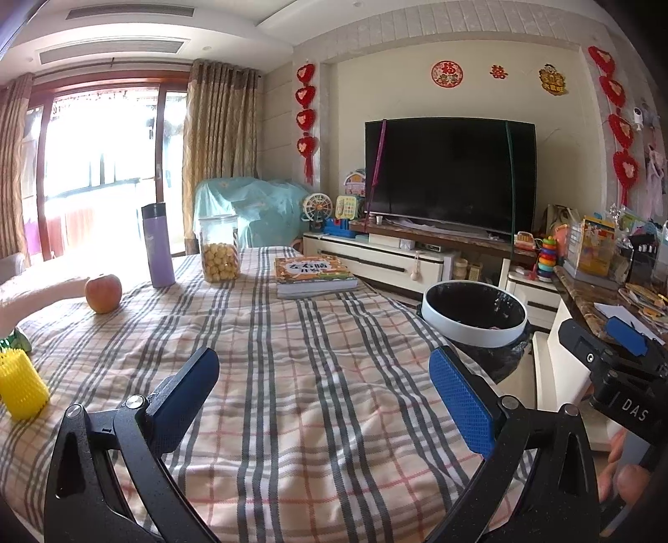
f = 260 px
Next: the plaid-covered table seen at x=292, y=355 or the purple flask seen at x=157, y=247, which is closer to the camera?
the plaid-covered table

Say which is more distant from the camera: the apple seen at x=103, y=293 or the TV cabinet seen at x=397, y=259.
the TV cabinet

Could you estimate how far the black liner seen at x=474, y=311 is from the camera? Use inches.
roughly 18.4 inches

I want to know how far pixel x=387, y=195 is from the camera. Use inches.
roughly 68.1 inches

Can you measure the purple flask seen at x=157, y=247 to pixel x=387, y=195? Use inches.
roughly 61.9 inches

Less than 10 inches from the camera: is that where the book seen at x=315, y=274 is?
nope

